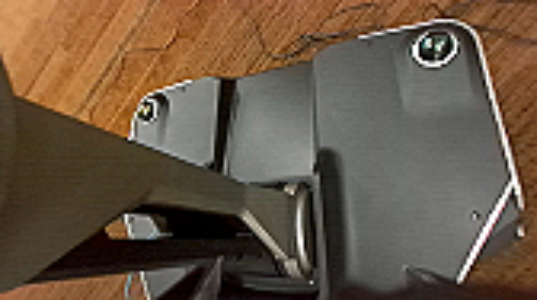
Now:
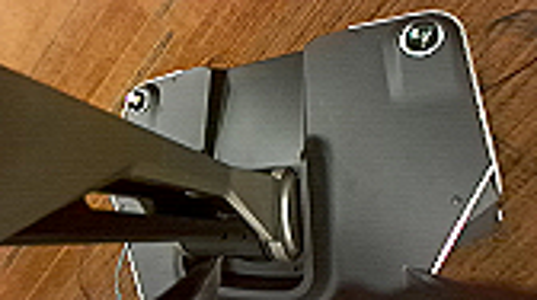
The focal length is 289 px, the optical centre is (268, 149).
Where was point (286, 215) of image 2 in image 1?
[300, 232]
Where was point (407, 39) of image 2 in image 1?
[420, 49]
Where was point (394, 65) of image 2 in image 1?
[407, 75]
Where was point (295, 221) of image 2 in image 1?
[309, 237]
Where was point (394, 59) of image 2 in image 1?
[407, 69]
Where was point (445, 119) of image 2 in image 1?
[462, 132]
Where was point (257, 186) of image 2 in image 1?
[271, 204]
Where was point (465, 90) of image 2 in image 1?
[481, 103]
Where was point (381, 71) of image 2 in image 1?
[395, 82]
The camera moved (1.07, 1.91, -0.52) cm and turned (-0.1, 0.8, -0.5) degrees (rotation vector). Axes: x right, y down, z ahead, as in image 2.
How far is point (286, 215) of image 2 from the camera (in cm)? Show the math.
Match in image 1: (300, 232)
Lens distortion: small
With the camera's turn undone = (300, 232) rotated by (0.1, -0.8, 0.5) degrees = (295, 232)
Shift in y = 232 − 215 = 17 px
Pixels from centre = 232 − 149 = 83 px
Depth = (focal length × move down − pixels from centre × move ahead) ÷ shift = (289 × 1.91 − 83 × (-0.52)) ÷ 17 = (551.99 − (-43.16)) ÷ 17 = 595.15 ÷ 17 = 35.0 cm
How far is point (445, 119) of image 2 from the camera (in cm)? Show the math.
Match in image 1: (462, 132)
Lens distortion: small
With the camera's turn undone = (462, 132) rotated by (0.1, -0.8, 0.5) degrees = (456, 133)
Shift in y = 133 − 119 = 14 px
Pixels from centre = 133 − 149 = -16 px
Depth = (focal length × move down − pixels from centre × move ahead) ÷ shift = (289 × 1.91 − (-16) × (-0.52)) ÷ 14 = (551.99 − 8.32) ÷ 14 = 543.67 ÷ 14 = 38.8 cm
